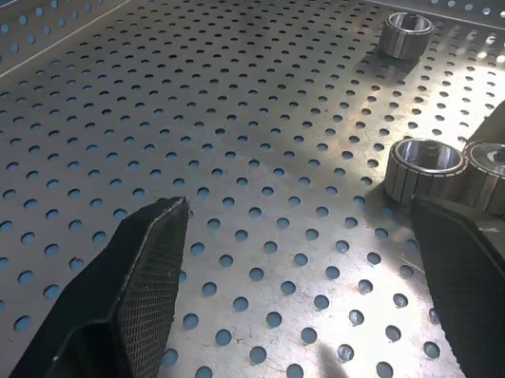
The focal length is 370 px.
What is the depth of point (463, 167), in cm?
17.1
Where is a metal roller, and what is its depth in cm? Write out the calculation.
Pixel: (424, 166)
Edge pixels: (387, 166), (459, 180)
Size in pixels = √((459 - 387)² + (180 - 166)²) = 73 px
Physical size ≈ 3.3 cm
Depth = focal length · physical size / size in pixels = 370 · 3.3 / 73 = 16.7 cm
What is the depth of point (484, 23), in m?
0.32
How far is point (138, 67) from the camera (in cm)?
27.1
